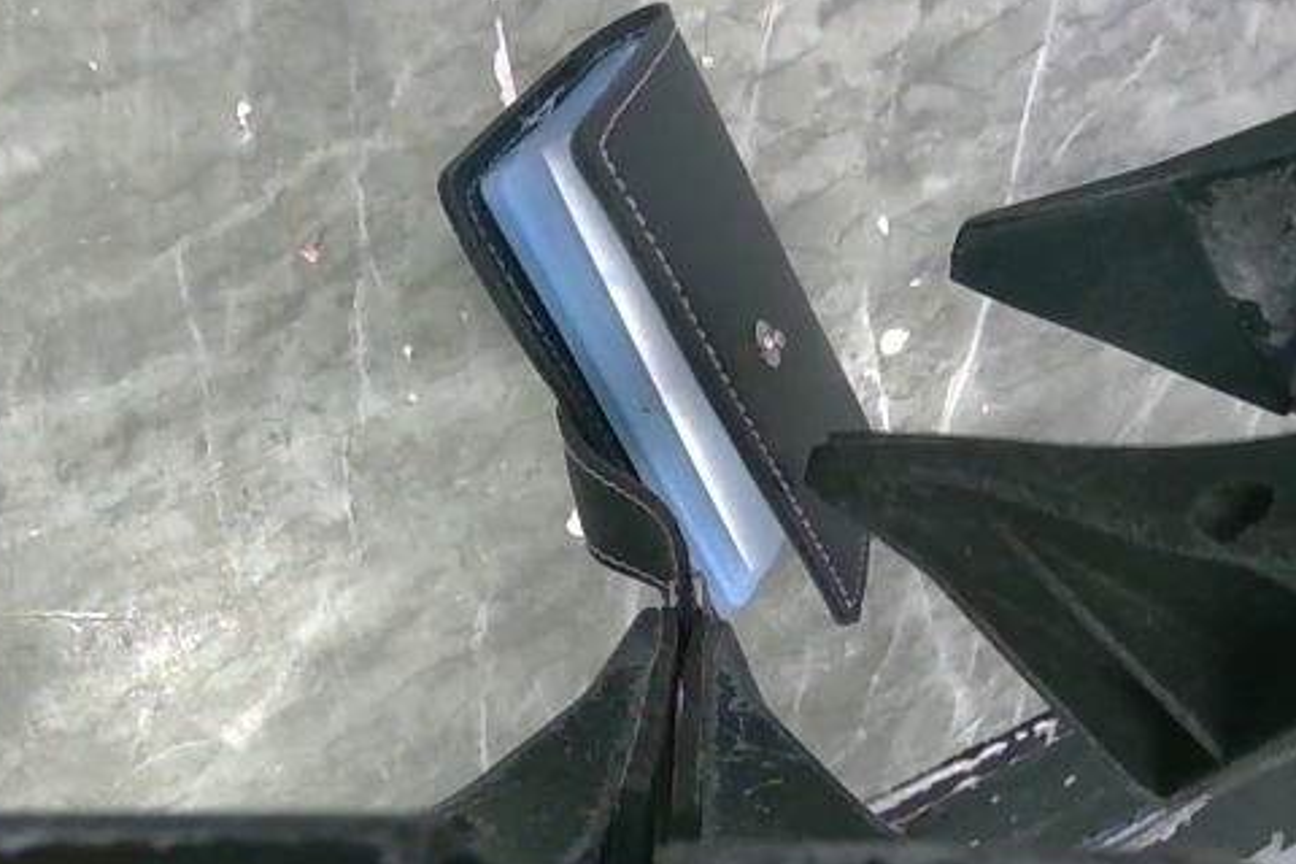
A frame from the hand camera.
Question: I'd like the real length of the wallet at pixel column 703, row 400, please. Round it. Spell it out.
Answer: Ten centimetres.

